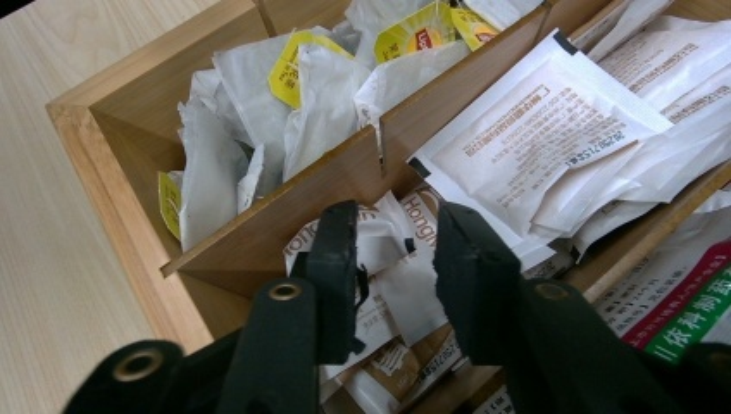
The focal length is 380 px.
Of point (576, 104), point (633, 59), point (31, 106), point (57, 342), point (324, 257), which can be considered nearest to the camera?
point (324, 257)

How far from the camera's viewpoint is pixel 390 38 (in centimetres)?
13.5

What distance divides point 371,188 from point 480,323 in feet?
0.238

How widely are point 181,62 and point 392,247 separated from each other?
0.099 meters

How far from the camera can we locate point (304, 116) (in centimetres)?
12.4

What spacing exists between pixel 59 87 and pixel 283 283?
0.828ft

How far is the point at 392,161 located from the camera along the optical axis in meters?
0.132

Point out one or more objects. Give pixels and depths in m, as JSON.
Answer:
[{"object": "white tea packet", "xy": [392, 250], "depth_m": 0.127}, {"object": "wooden divider", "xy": [362, 183], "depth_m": 0.130}]

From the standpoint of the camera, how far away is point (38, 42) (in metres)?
0.248

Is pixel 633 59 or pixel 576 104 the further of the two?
pixel 633 59

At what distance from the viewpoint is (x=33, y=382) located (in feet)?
0.540

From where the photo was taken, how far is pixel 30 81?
235 mm

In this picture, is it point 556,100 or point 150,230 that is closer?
point 150,230

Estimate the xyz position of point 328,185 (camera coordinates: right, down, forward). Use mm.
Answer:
(-11, -7, 116)

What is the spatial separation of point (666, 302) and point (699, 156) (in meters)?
0.048

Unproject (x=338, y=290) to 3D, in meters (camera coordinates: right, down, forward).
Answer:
(-0.005, 0.016, 0.073)

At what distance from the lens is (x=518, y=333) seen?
6.6 centimetres

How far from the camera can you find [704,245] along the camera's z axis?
3.58 inches
